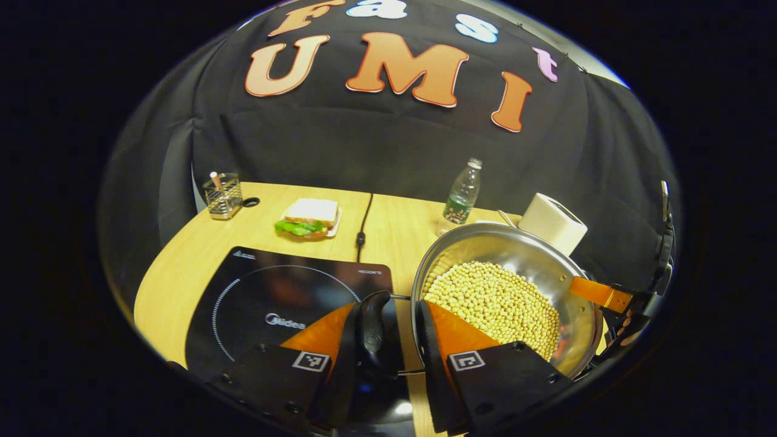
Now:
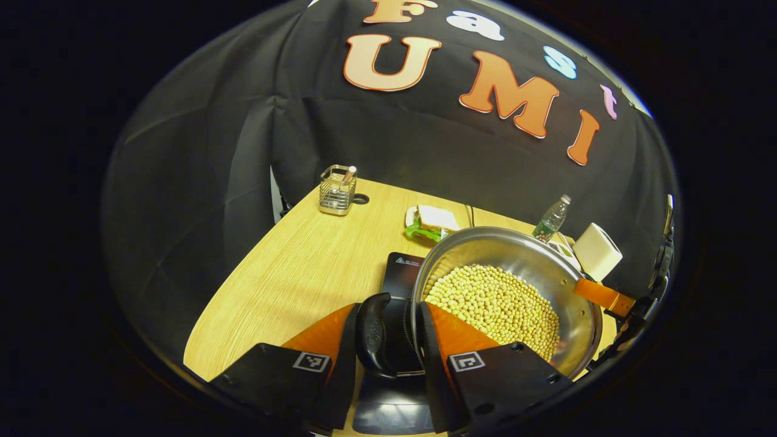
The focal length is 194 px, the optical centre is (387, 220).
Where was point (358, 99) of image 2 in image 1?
[257, 107]
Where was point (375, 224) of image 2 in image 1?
[256, 224]
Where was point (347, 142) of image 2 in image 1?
[253, 150]
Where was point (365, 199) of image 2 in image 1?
[257, 201]
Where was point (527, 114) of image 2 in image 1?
[428, 84]
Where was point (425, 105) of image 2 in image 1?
[314, 98]
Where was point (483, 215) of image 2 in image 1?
[390, 201]
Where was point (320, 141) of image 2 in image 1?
[233, 153]
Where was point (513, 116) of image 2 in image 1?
[410, 89]
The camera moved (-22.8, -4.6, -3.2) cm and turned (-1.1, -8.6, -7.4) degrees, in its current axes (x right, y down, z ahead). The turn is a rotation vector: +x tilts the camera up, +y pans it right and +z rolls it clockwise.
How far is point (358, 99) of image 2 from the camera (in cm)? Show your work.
In image 1: (257, 107)
Lens distortion: too large to triangulate
Estimated depth ≈ 53.6 cm
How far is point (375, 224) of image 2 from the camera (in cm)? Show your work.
In image 1: (256, 224)
Lens distortion: too large to triangulate
Estimated depth ≈ 46.7 cm
